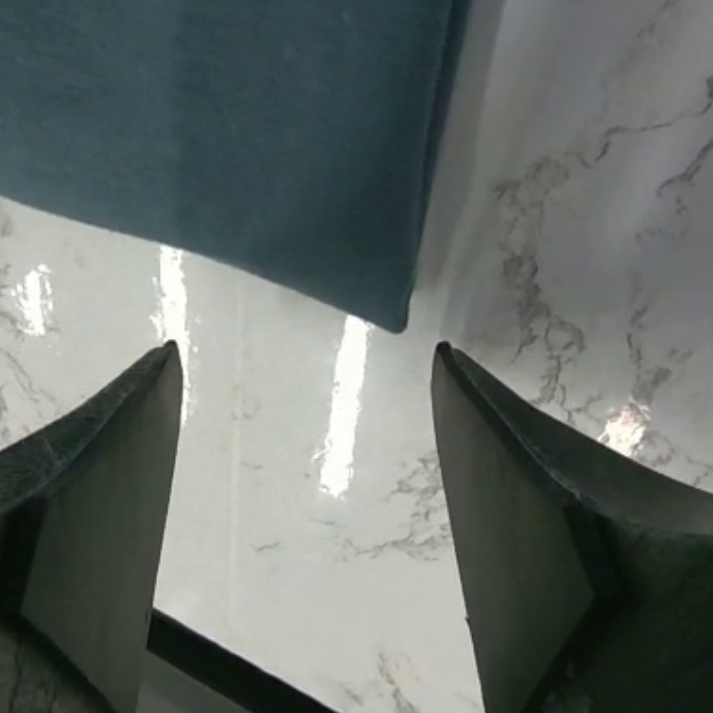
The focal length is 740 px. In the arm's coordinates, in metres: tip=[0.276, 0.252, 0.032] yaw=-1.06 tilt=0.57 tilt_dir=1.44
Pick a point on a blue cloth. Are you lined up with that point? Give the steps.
Blue cloth: at (161, 25)
Going straight down, the gripper lands at: (347, 315)
Gap right in the image ≈ -0.028 m
Gap up in the image ≈ 0.064 m
Image right, in the arm's axes = (cos(yaw), sin(yaw)) = (cos(-1.06), sin(-1.06)) = (0.489, -0.872)
Image up, in the arm's axes = (-sin(yaw), cos(yaw)) = (0.872, 0.489)
Move = gap right * image right + gap up * image up = -0.028 * (0.489, -0.872) + 0.064 * (0.872, 0.489) = (0.042, 0.056) m
New position = tip + move = (0.276, 0.252) + (0.042, 0.056) = (0.318, 0.308) m
Distance to move = sqrt(0.042^2 + 0.056^2) = 0.070 m
Lined up (within 0.02 m)? 0.070 >= 0.02, so no
